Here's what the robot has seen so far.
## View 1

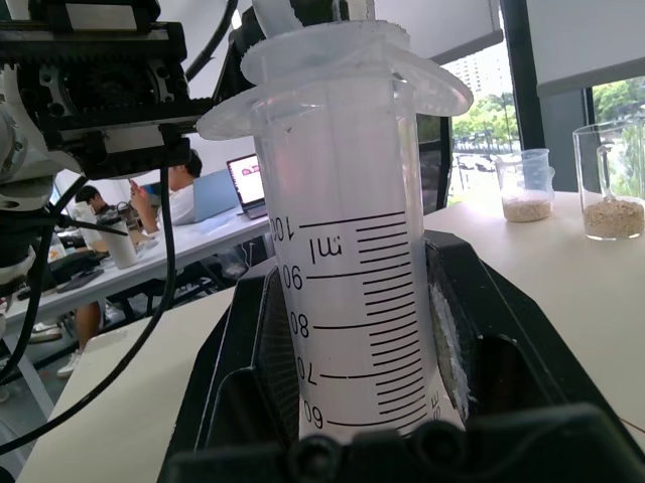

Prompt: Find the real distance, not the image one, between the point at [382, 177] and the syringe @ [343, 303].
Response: 0.025 meters

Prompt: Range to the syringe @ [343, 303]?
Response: 0.075 meters

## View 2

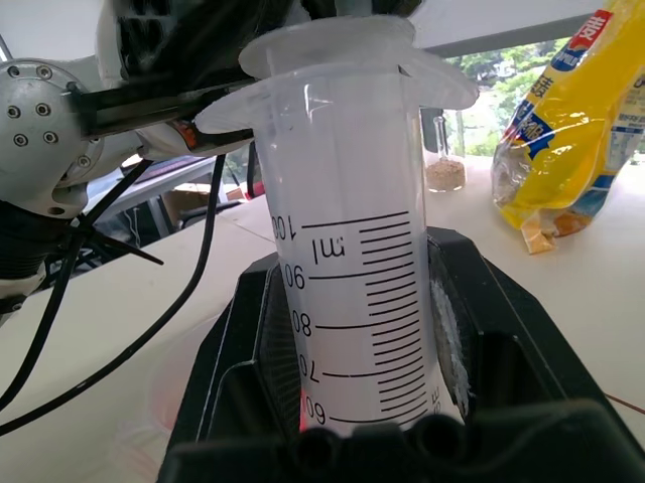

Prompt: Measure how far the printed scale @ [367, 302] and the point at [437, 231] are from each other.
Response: 0.026 meters

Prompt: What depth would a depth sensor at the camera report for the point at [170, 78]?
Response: 0.094 meters

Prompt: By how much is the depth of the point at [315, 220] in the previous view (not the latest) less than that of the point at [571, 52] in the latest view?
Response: 0.264 meters

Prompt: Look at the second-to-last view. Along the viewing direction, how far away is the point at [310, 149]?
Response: 0.073 meters

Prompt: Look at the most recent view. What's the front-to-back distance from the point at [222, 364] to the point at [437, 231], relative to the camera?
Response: 0.027 meters

